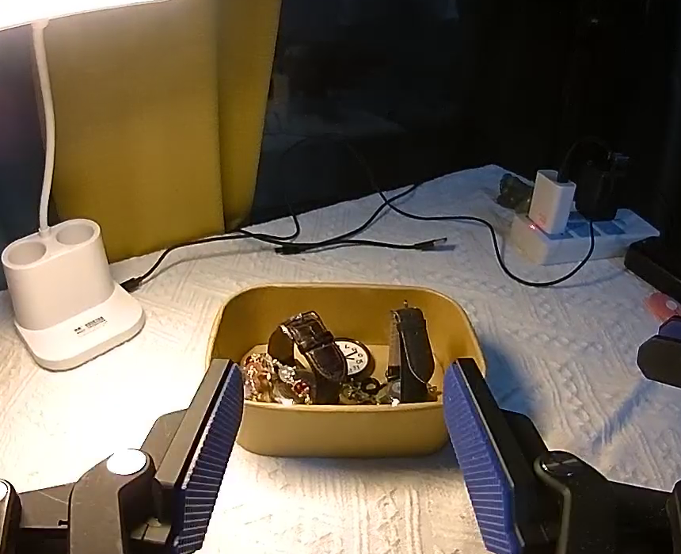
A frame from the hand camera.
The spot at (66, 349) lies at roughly 13 in from the camera.
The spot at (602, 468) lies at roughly 11 in from the camera.
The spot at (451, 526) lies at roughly 10 in from the camera.
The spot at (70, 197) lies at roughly 16 in from the camera.
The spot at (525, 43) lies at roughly 35 in from the camera.
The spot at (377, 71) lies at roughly 26 in from the camera.
